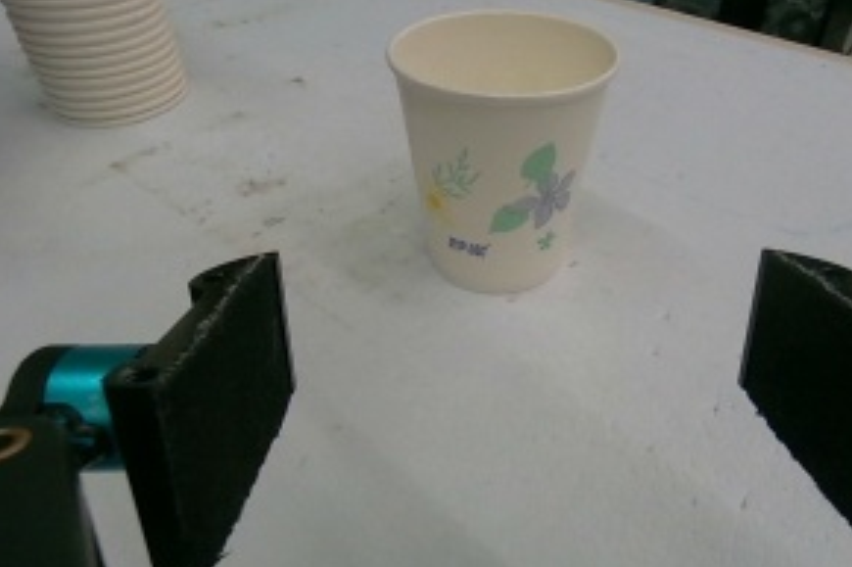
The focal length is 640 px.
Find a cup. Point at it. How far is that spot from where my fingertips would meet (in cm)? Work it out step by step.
Where the fingertips would meet: pixel (516, 362), depth ≈ 11.2 cm
Cup: pixel (503, 71), depth ≈ 23.2 cm
Ahead = object depth - fingertip depth = 23.2 - 11.2 = 12.0 cm
Right of the fingertips ≈ 0.5 cm
Down from the fingertips ≈ -9.9 cm
Distance = √(ahead² + right² + down²) = √(12.0² + 0.5² + (-9.9)²) = 15.6 cm
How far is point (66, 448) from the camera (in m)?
0.067
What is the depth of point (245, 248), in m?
0.258
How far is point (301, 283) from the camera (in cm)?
24.2
